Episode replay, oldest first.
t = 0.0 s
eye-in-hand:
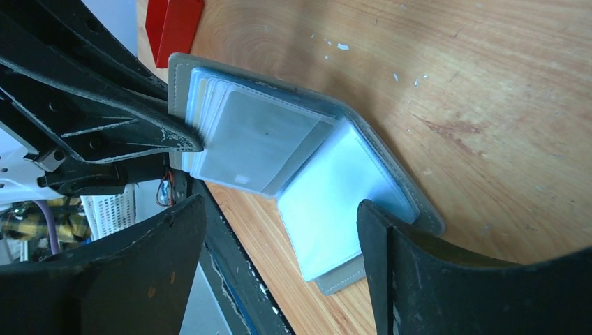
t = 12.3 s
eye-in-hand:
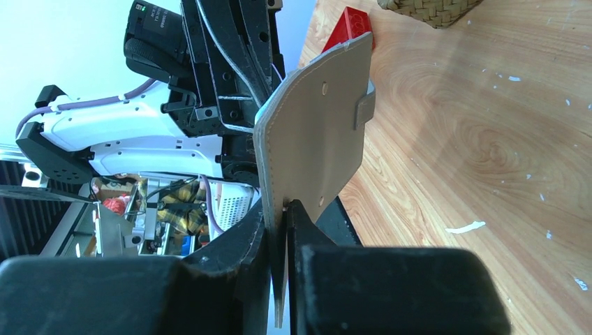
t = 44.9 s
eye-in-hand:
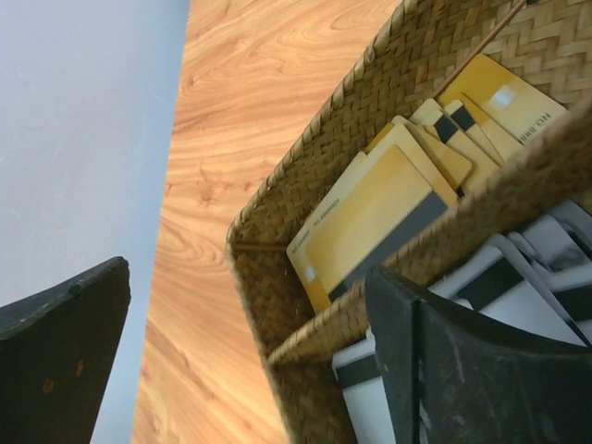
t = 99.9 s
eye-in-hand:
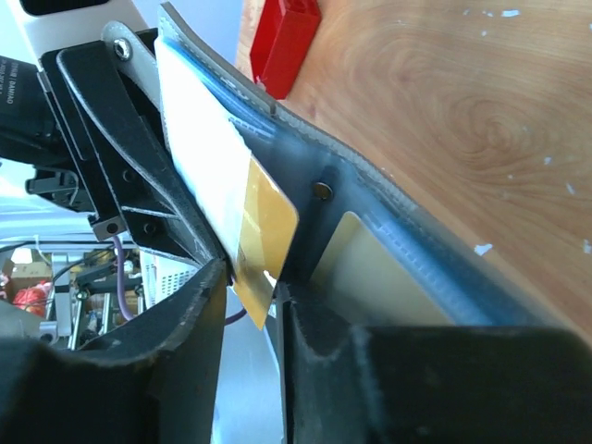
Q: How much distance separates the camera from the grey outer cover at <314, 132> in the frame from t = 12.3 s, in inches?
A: 5.8
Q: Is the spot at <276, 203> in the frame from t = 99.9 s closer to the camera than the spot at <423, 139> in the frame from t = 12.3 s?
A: yes
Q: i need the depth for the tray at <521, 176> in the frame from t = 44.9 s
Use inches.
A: 5.3
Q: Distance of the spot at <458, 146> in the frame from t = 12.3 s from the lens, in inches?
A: 9.1
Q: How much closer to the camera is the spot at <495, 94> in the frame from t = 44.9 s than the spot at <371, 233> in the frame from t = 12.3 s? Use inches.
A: 5.4
